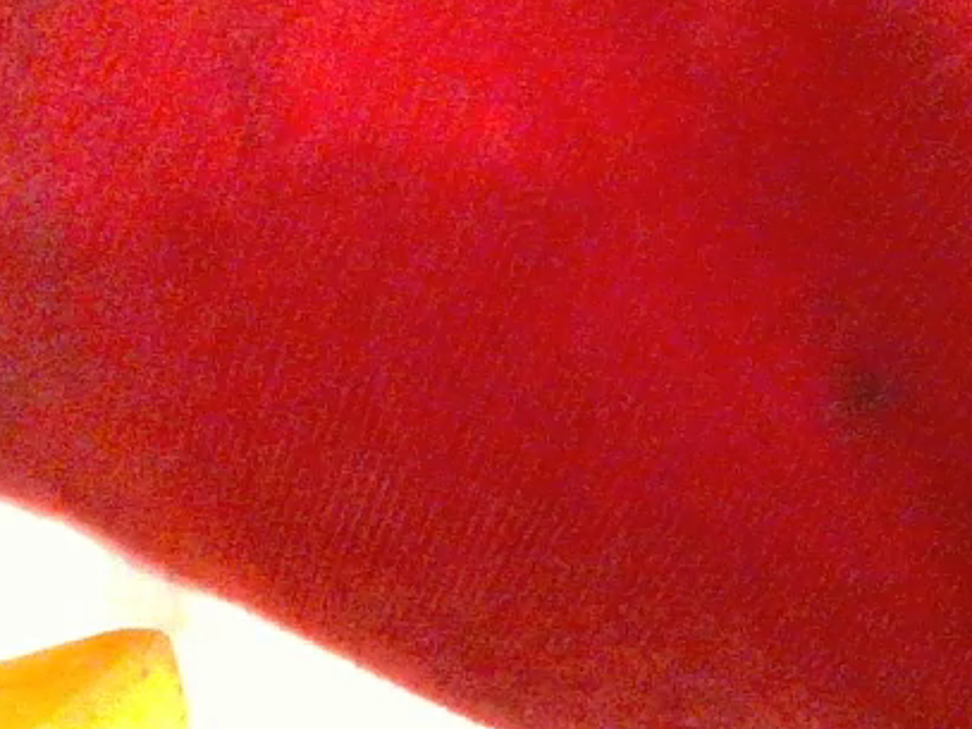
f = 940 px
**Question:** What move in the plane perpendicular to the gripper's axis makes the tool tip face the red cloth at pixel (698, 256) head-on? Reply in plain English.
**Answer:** 0.3in to the right and 1.9in up should do it.

